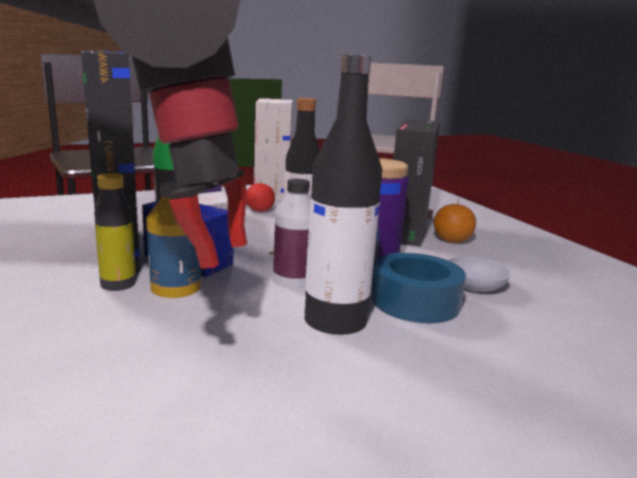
the bottle at x=114, y=235 camera depth: 652 mm.
camera depth of the bowl at x=483, y=272: 791 mm.
the spot at x=413, y=291 depth from viewpoint: 640 mm.
more remote of the spot at x=172, y=295 and the box at x=419, y=162: The box at x=419, y=162.
the box at x=419, y=162 → the bowl at x=483, y=272 length: 202 mm.
